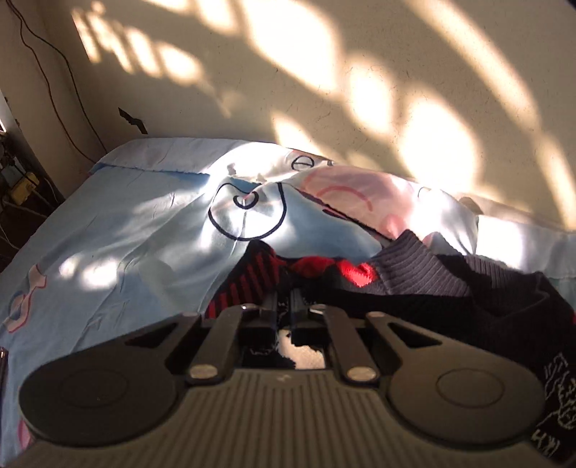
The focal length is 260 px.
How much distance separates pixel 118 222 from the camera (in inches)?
10.47

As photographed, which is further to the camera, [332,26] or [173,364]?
[332,26]

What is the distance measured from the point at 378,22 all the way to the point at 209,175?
0.769 feet

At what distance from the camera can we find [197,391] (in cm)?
5.0

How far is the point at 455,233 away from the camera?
174 mm

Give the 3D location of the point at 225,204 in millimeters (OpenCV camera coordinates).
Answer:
(-56, -30, 254)

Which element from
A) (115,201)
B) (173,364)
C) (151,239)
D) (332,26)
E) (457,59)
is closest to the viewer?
(173,364)

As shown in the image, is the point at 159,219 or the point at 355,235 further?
the point at 159,219

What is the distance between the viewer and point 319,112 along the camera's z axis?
0.25 metres

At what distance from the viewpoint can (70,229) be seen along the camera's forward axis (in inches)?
10.57

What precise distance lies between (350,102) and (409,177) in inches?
3.78

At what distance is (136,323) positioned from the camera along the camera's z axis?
0.19 meters

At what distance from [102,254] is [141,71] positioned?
0.28 m

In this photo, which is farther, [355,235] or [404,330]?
[355,235]

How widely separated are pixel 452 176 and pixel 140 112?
0.47 m

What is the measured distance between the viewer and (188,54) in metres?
0.26

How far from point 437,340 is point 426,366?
15 mm

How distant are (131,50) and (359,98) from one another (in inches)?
13.22

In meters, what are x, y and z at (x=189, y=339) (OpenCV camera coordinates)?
(-0.029, 0.032, 0.073)

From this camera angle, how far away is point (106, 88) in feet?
1.21

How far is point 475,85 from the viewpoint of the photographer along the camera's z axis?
145 mm

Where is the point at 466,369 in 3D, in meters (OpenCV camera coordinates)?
(0.047, 0.035, 0.050)

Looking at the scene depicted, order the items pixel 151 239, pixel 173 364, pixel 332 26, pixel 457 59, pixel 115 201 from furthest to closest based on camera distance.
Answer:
pixel 115 201 > pixel 151 239 > pixel 332 26 > pixel 457 59 > pixel 173 364
